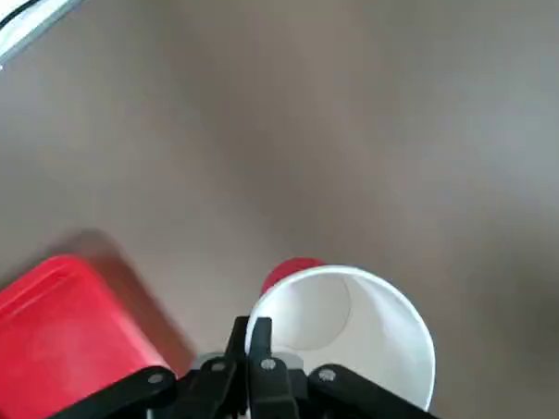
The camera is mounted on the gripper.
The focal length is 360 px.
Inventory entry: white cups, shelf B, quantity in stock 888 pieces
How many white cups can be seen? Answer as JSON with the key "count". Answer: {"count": 1}
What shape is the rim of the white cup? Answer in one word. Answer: Round
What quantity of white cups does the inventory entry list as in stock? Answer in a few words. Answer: 888 pieces
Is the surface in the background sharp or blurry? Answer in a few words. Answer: Blurry and smooth-looking
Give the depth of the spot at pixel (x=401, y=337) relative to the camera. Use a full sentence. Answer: The distance between the camera and the spot at pixel (x=401, y=337) comes out to 155 mm.
